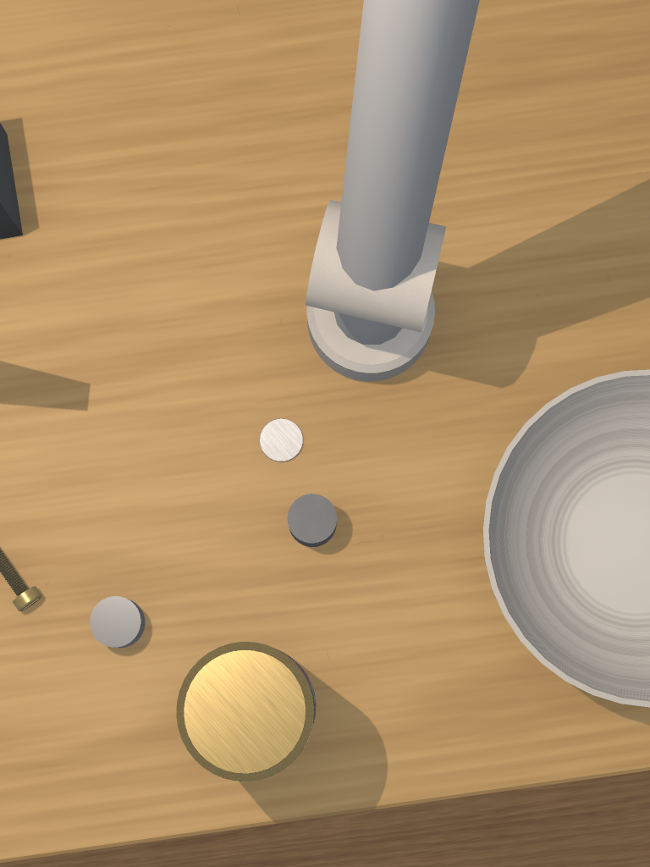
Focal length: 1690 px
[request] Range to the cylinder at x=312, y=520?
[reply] 909 mm
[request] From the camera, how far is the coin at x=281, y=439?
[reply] 943 mm
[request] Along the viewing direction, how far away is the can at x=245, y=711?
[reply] 803 mm
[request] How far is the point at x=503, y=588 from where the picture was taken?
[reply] 888 mm
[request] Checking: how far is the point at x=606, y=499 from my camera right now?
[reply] 935 mm
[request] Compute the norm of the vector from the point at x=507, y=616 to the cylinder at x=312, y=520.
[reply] 117 mm
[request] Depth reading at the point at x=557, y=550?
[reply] 930 mm
